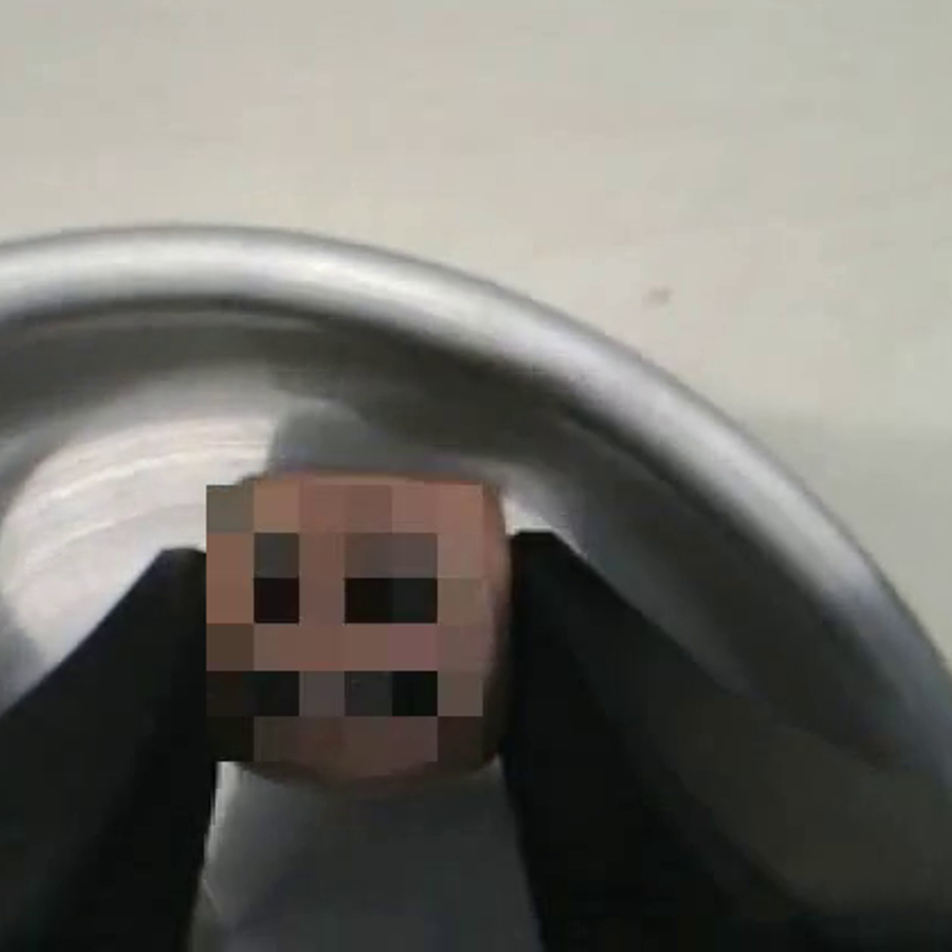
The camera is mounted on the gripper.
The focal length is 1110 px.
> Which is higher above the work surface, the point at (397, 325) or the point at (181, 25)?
the point at (397, 325)
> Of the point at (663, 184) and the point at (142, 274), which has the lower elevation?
the point at (663, 184)
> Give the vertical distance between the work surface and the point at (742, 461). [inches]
around 1.7in
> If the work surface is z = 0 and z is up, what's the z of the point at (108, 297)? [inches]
around 1.6in
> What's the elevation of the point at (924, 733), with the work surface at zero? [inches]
around 1.6in
